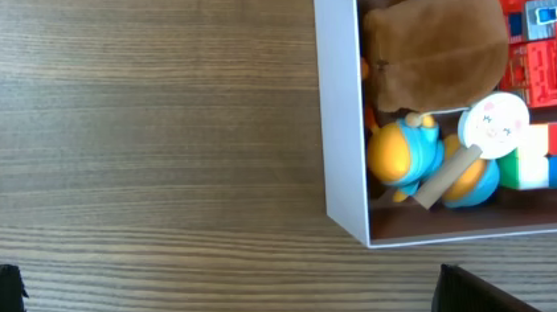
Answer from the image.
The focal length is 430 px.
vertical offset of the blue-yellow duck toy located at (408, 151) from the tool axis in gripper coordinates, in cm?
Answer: down: 8
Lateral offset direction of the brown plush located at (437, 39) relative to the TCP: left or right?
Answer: right
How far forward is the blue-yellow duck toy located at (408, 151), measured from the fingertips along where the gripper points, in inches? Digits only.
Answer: 8
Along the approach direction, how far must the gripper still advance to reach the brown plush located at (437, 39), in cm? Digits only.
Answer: 22
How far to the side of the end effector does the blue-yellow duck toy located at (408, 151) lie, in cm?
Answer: right: 13
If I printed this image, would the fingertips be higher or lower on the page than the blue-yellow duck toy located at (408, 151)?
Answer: lower
